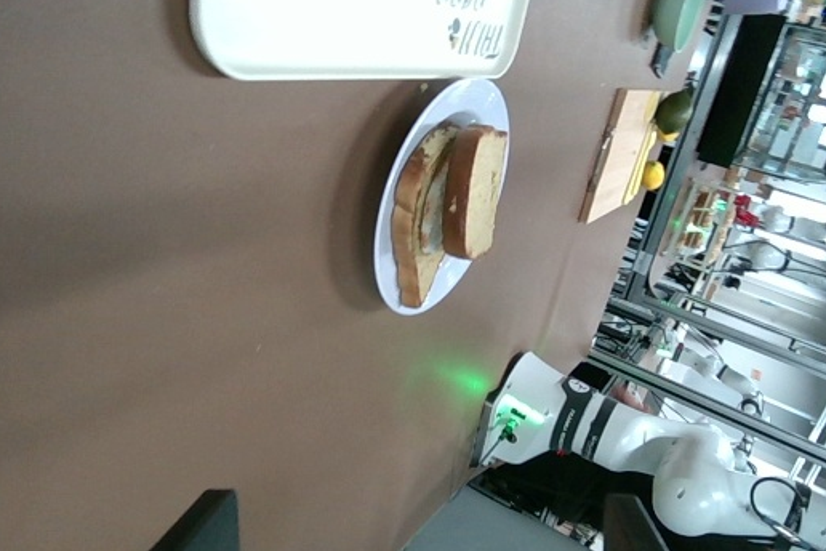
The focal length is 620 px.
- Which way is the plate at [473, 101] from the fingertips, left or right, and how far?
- 0.020 meters right.
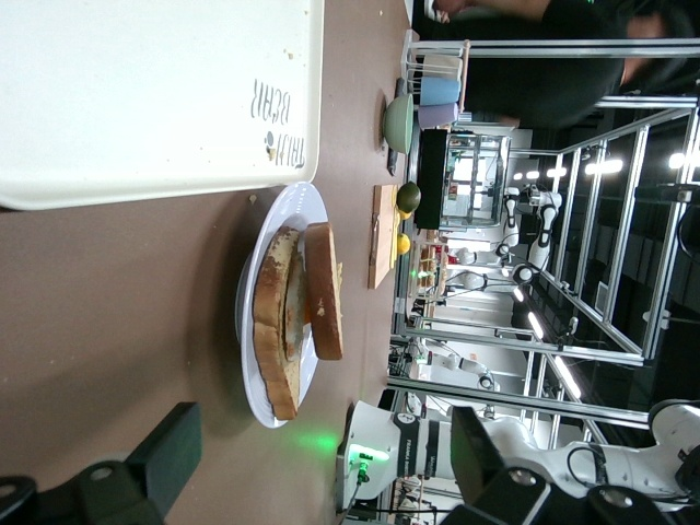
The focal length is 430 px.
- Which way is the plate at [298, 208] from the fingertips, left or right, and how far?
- 0.040 meters left.
